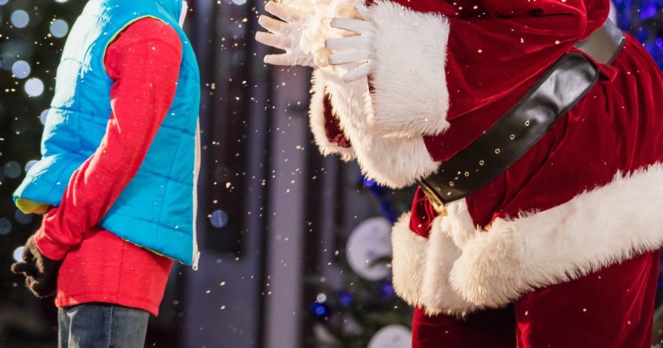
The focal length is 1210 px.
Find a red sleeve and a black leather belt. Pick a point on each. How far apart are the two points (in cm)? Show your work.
Red sleeve: at (124, 131), depth: about 193.9 cm
Black leather belt: at (524, 122), depth: about 180.5 cm
Difference across the image: about 62.2 cm
Depth difference = 193.9 - 180.5 = 13.4 cm
Straight-line distance = sqrt(difference across the image^2 + depth difference^2) = sqrt(62.2^2 + 13.4^2) = 63.6 cm
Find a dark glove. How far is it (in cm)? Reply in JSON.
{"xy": [37, 270], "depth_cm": 198.2}
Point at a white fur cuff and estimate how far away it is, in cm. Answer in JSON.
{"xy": [321, 121], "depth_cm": 200.4}
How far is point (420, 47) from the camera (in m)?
1.741
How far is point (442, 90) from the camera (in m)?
1.745
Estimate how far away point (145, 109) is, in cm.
195.7
